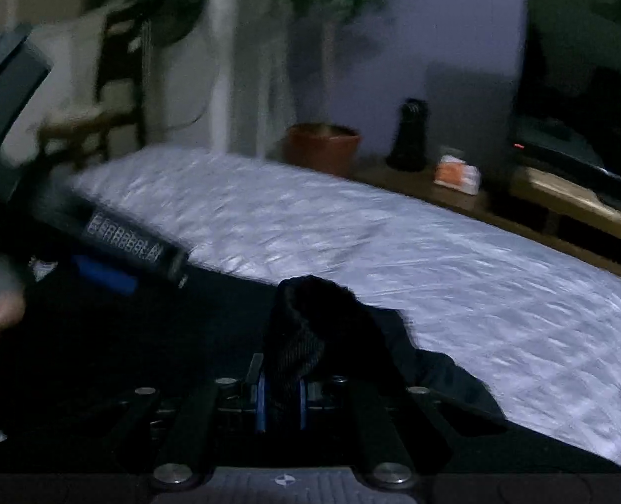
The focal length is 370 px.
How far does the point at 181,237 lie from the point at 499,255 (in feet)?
1.322

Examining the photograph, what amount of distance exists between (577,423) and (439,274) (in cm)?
22.3

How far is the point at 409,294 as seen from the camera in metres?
0.359

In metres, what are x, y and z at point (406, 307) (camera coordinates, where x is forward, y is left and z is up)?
(0.339, -0.090, -0.051)

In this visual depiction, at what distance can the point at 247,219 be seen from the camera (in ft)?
1.553

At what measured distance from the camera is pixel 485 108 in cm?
114.2

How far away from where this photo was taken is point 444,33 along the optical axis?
3.654ft

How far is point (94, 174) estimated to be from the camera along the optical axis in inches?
24.20

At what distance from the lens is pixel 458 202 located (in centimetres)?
98.8

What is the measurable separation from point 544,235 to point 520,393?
749 millimetres

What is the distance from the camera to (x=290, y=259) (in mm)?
395

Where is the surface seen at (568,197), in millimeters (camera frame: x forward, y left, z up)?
(775, -655, 152)

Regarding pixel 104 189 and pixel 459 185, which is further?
pixel 459 185

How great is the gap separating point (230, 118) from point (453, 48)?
85.1 cm

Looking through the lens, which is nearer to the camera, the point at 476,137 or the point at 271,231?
the point at 271,231

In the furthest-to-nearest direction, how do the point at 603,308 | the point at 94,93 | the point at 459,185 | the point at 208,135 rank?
the point at 94,93
the point at 208,135
the point at 459,185
the point at 603,308

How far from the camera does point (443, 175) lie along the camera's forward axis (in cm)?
106.0
